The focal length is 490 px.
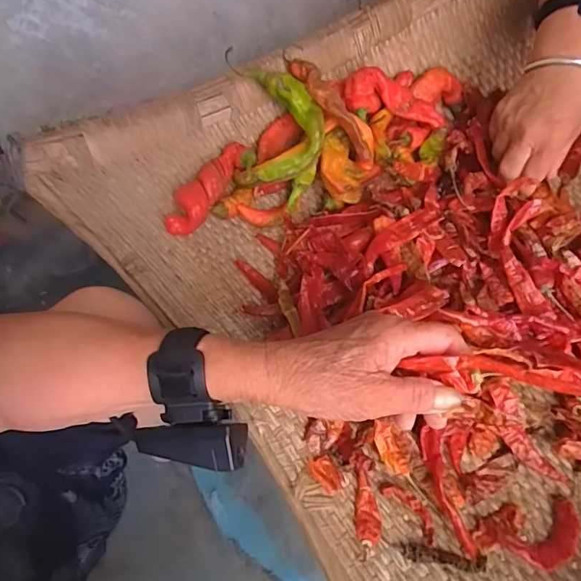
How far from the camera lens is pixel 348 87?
1.642ft

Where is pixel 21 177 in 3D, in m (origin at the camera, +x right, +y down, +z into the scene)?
(-0.240, -0.101, 0.428)

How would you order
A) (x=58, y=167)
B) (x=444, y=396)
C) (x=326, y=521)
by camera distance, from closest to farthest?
(x=444, y=396)
(x=326, y=521)
(x=58, y=167)

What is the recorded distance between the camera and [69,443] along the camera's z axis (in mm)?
365

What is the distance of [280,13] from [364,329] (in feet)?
2.964

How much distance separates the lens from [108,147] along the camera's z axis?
1.503 feet

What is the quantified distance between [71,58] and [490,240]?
2.200 ft

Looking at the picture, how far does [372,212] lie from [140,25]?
561 millimetres

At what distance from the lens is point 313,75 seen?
1.530ft

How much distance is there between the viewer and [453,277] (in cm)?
46.5

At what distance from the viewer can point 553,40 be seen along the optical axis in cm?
44.8

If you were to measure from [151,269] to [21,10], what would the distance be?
1.590 ft

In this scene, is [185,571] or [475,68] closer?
[475,68]

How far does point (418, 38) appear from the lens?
549 mm

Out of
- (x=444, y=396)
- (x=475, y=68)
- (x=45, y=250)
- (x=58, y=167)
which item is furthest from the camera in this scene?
(x=45, y=250)

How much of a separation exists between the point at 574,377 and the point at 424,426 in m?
0.136

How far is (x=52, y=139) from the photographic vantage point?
436 mm

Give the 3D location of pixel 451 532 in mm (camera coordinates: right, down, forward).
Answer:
(117, 176, 367)

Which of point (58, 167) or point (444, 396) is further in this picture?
point (58, 167)

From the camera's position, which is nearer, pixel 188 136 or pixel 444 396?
pixel 444 396

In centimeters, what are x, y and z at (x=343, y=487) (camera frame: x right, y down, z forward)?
(3.9, 14.6, 36.9)

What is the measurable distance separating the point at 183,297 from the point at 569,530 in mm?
345

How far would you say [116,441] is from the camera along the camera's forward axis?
0.397 meters
